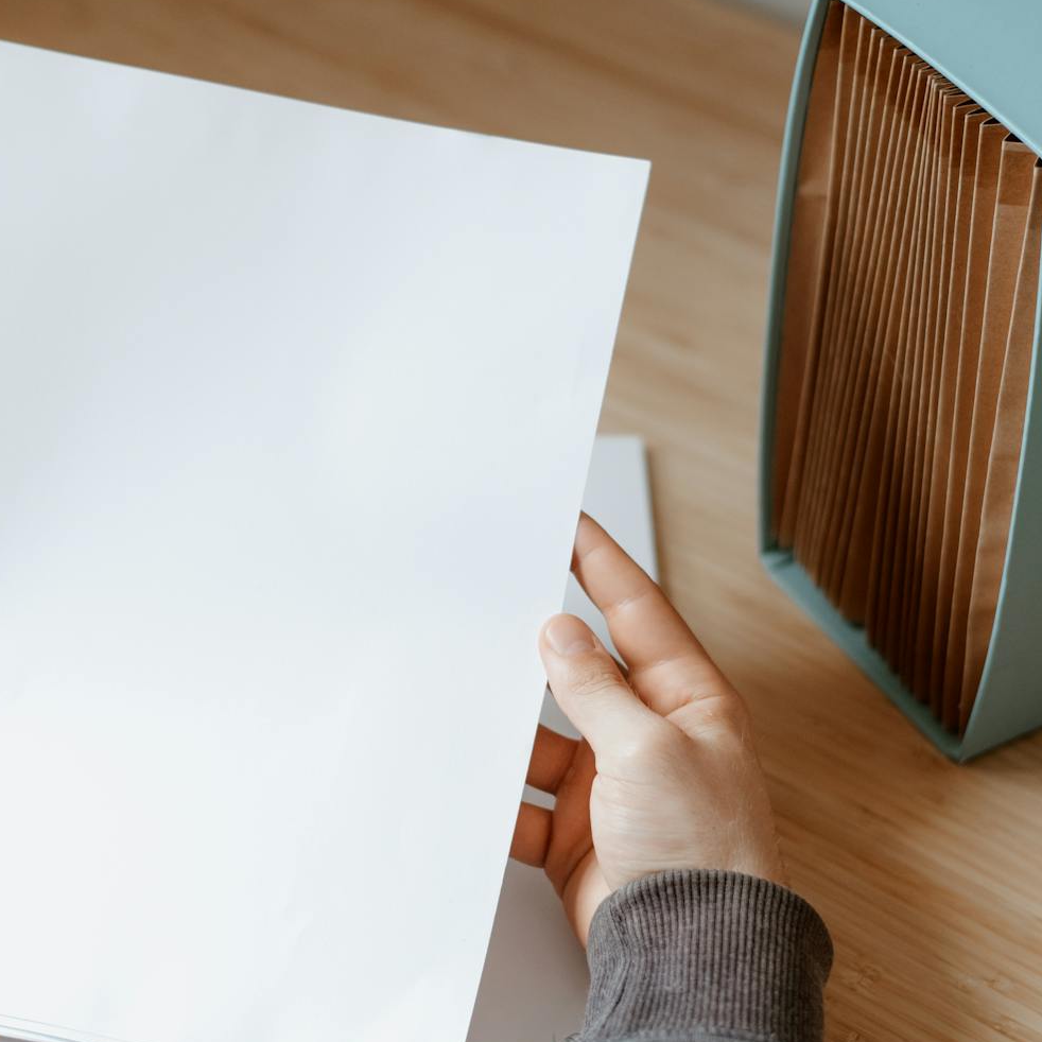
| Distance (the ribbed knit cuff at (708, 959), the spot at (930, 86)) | 27 cm |
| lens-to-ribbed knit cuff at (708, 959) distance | 76 cm |
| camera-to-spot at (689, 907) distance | 77 cm |
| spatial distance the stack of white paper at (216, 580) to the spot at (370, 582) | 5 cm |
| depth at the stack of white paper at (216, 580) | 82 cm |
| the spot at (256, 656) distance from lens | 81 cm |
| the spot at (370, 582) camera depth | 81 cm |
